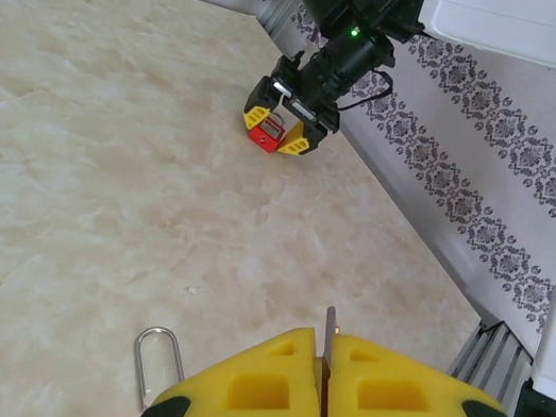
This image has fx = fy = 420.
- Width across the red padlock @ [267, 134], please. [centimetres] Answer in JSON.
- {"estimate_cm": 3.8}
